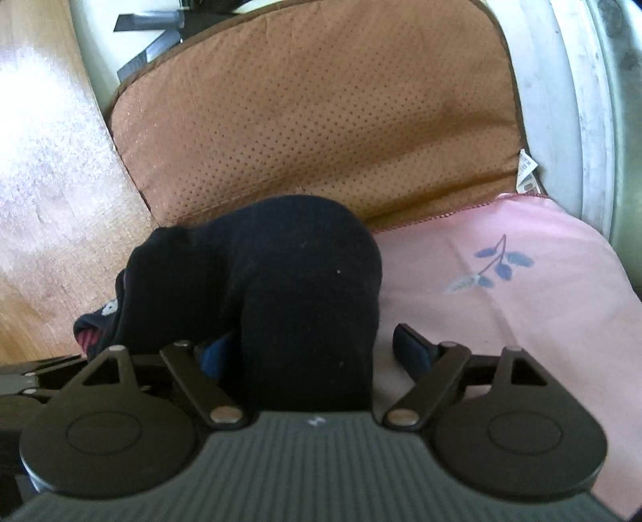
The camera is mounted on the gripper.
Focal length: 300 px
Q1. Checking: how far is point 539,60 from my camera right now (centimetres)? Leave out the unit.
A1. 17.9

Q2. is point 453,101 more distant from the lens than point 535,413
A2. Yes.

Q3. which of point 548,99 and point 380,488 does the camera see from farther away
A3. point 548,99

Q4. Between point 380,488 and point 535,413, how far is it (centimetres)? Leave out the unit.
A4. 4.4

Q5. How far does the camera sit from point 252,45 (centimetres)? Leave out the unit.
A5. 16.8

